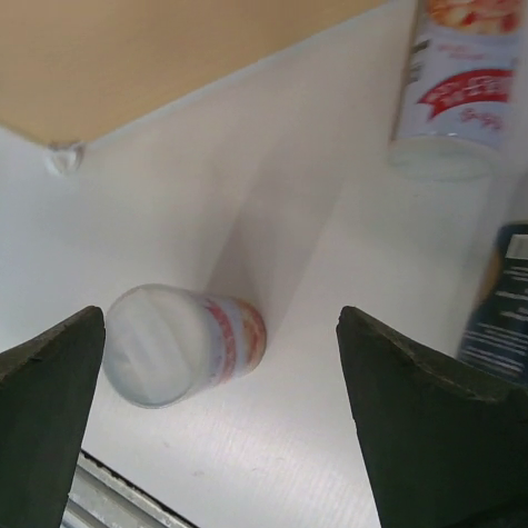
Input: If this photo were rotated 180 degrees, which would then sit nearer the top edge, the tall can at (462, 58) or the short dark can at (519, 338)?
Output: the short dark can
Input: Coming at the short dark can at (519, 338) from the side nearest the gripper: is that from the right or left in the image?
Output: left
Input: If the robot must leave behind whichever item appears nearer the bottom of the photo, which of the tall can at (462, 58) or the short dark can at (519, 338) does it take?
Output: the tall can
